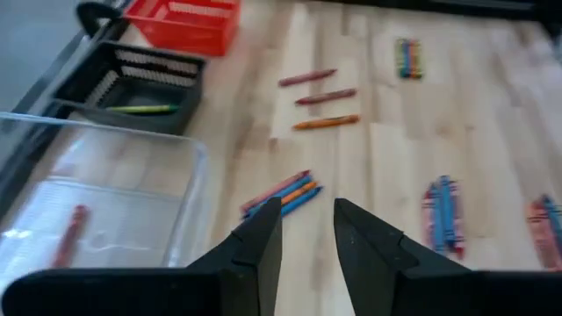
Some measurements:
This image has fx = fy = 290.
Determine the left-right offset of the red crayon at (x=344, y=93) from the fingertips. (Unit: mm) right by 76
How far away along the pointing direction is the orange crayon at (x=322, y=123) from the gripper fingertips? (Unit: mm) 277
How far forward is the red crayon at (x=344, y=93), measured from the fingertips along where the gripper points? (Unit: mm) 321
What about the blue crayon at (x=434, y=191), within 170 mm of the jaw tips? Write 1 for yes and 0 for no. 0
